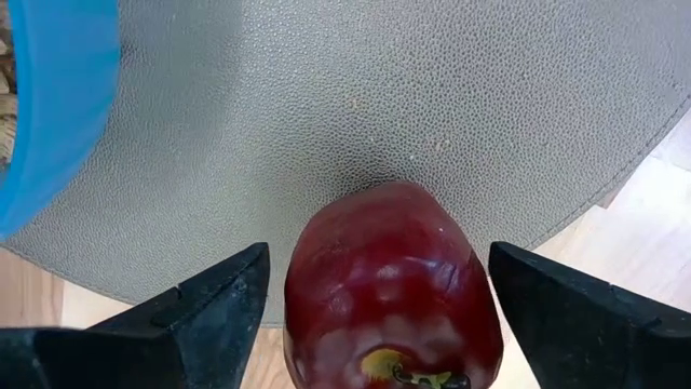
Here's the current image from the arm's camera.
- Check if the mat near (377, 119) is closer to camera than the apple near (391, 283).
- no
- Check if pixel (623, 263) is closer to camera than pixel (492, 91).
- no
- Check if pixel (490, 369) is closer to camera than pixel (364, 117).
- yes
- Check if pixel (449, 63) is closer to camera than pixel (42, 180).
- no
